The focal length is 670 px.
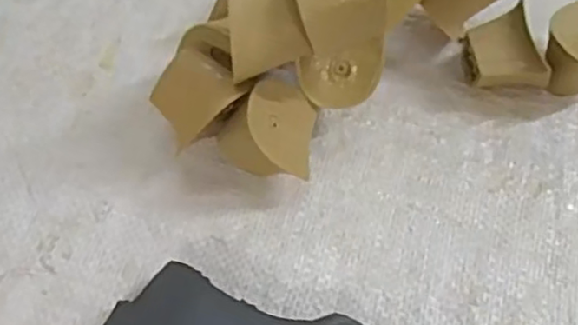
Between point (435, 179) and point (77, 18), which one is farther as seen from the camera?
point (77, 18)

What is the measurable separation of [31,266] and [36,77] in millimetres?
114

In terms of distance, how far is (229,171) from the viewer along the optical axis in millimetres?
350

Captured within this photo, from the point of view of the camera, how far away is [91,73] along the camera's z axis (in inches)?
14.88

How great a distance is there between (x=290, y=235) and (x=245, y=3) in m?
0.117

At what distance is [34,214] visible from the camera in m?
0.334

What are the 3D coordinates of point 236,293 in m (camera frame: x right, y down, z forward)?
(-0.025, 0.062, 0.319)

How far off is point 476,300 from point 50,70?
260 millimetres

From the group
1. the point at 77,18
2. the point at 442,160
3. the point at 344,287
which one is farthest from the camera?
the point at 77,18

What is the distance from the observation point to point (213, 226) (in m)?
0.337

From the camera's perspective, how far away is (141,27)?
0.395m

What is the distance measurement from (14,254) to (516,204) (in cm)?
25.2

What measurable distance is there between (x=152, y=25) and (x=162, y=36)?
0.40 inches

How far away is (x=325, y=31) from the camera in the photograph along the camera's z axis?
29.3 cm

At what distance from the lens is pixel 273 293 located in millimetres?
321

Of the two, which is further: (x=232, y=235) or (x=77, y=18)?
(x=77, y=18)

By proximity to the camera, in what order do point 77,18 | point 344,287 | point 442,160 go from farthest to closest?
point 77,18, point 442,160, point 344,287

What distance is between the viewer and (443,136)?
36.5 cm

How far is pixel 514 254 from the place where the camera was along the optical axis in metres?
0.335

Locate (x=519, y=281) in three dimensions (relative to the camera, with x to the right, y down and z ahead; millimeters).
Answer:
(111, 57, 328)

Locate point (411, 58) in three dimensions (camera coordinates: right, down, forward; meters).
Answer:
(0.071, -0.060, 0.387)
